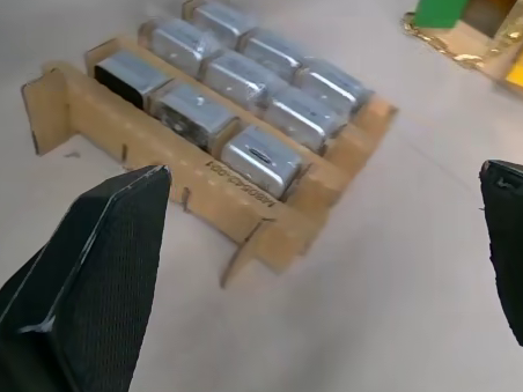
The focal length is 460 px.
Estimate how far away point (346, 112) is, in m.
0.304
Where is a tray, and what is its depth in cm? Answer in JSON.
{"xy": [262, 206], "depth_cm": 23.9}
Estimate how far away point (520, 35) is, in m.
0.429
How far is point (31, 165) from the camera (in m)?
0.260
